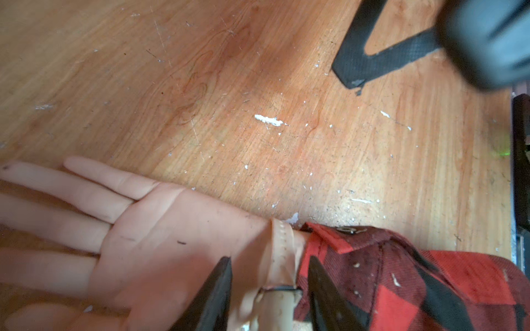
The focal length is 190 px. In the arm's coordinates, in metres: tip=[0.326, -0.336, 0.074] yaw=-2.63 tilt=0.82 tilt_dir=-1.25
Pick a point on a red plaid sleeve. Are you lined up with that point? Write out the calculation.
Red plaid sleeve: pixel (405, 288)
Spot straight below the gripper: (268, 265)
Offset right in the picture ≈ 0.076 m
Offset up in the picture ≈ -0.013 m
Picture right, in the arm's axes = (cos(yaw), sin(yaw)) = (cos(-2.63), sin(-2.63)) = (-0.872, -0.490)
Picture up, in the arm's axes = (-sin(yaw), cos(yaw)) = (0.490, -0.872)
Move = offset right * picture right + offset up * picture up = 0.076 * (-0.872, -0.490) + (-0.013) * (0.490, -0.872) = (-0.073, -0.026) m
Target = tip + move = (0.326, -0.336) + (-0.073, -0.026) = (0.253, -0.362) m
Length of the move = sqrt((-0.073)^2 + (-0.026)^2) = 0.077 m
Lined up (within 0.02 m)? 0.077 >= 0.02, so no
